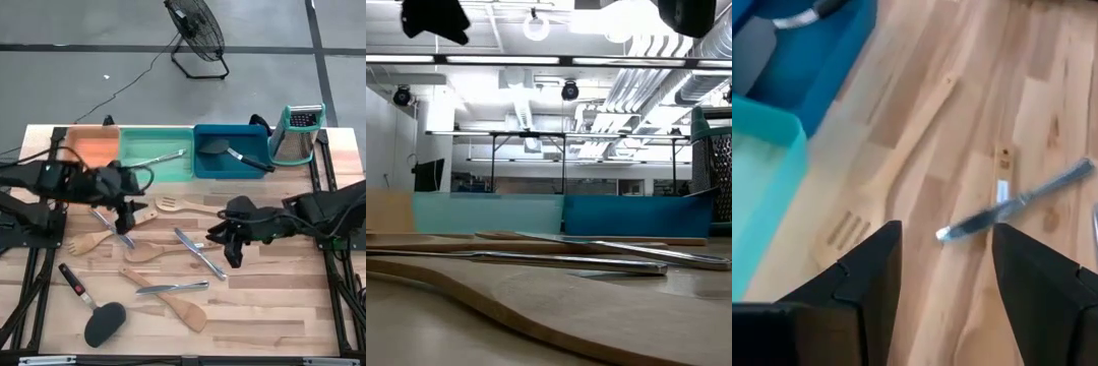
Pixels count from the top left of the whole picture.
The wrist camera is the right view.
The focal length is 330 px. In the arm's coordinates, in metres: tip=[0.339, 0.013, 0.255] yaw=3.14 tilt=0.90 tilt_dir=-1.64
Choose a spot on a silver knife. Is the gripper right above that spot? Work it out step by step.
Silver knife: pixel (1015, 202)
Spot straight below the gripper: (910, 337)
Offset right in the picture ~ 0.116 m
Offset up in the picture ~ 0.139 m
Picture right, in the arm's axes = (cos(yaw), sin(yaw)) = (cos(3.14), sin(3.14)) = (-1.000, 0.002)
Picture up, in the arm's axes = (-sin(yaw), cos(yaw)) = (-0.002, -1.000)
Move = offset right * picture right + offset up * picture up = 0.116 * (-1.000, 0.002) + 0.139 * (-0.002, -1.000) = (-0.116, -0.139) m
New position = tip + move = (0.339, 0.013) + (-0.116, -0.139) = (0.223, -0.126) m
Distance to move = sqrt((-0.116)**2 + (-0.139)**2) = 0.181 m
Lined up (within 0.02 m)? 0.181 >= 0.02, so no
